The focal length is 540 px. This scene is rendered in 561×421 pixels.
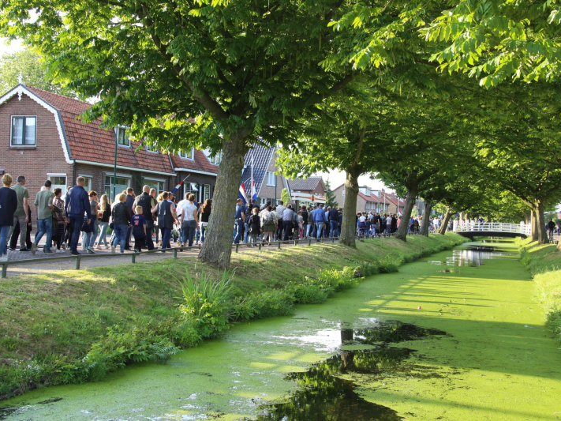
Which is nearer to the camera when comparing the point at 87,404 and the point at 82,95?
the point at 87,404

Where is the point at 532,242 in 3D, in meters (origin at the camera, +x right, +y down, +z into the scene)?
(19.21, 2.46, 41.21)

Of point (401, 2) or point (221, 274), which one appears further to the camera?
point (221, 274)

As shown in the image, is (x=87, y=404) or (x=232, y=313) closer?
(x=87, y=404)

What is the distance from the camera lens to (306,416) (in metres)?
5.32

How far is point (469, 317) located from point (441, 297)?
2.94m

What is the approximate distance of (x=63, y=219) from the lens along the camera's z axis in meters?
12.8

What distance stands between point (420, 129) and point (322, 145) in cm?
364

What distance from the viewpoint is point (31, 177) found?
24884mm

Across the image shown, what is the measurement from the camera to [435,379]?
22.0 feet

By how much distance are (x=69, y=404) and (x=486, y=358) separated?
5668 mm

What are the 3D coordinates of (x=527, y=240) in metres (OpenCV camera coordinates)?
(23.24, 2.82, 50.96)

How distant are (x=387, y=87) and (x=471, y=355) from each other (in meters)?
6.41

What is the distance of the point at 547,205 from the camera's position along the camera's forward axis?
40.1m

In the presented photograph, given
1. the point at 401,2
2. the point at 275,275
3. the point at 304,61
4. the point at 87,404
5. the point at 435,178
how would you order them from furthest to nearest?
the point at 435,178 > the point at 275,275 > the point at 304,61 > the point at 401,2 > the point at 87,404

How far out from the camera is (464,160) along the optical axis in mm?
21660

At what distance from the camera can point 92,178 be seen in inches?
998

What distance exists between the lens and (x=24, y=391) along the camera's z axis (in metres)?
5.61

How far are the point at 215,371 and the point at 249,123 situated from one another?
5.95m

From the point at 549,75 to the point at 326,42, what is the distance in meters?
4.84

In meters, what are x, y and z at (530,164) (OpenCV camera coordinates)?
(11.78, -2.16, 25.52)

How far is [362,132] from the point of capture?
64.7ft

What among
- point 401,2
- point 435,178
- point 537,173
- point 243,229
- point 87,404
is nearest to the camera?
point 87,404
